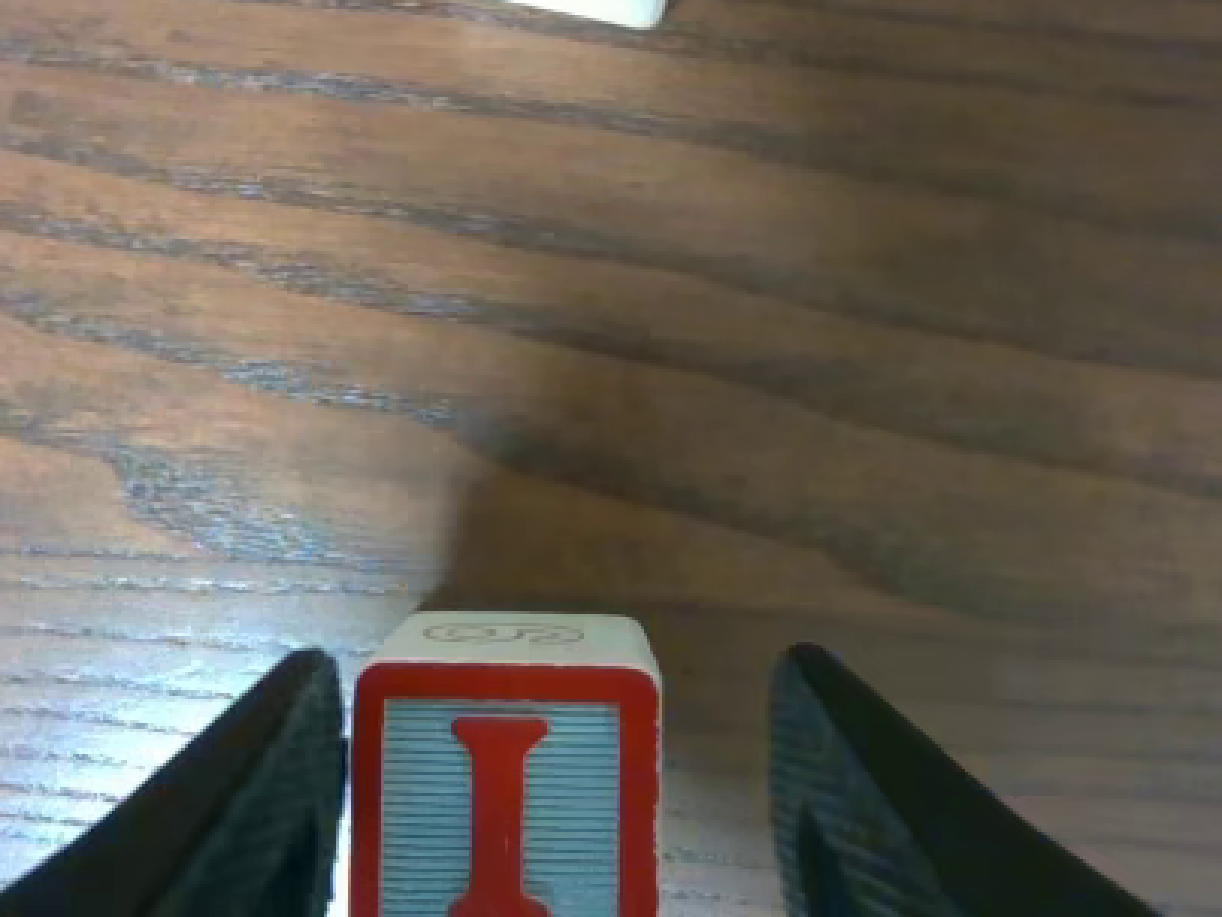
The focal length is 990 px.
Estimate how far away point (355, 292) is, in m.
0.129
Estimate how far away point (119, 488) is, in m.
0.127
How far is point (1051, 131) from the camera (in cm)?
12.7
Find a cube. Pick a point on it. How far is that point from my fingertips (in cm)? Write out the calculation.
Where the fingertips would meet: pixel (542, 728), depth ≈ 9.5 cm
Cube: pixel (509, 700), depth ≈ 8.8 cm
Forward = object depth - fingertip depth = 8.8 - 9.5 = -0.7 cm
Right of the fingertips ≈ -0.3 cm
Down from the fingertips ≈ -0.5 cm
Distance = sqrt(forward^2 + right^2 + down^2) = sqrt((-0.7)^2 + (-0.3)^2 + (-0.5)^2) = 0.9 cm
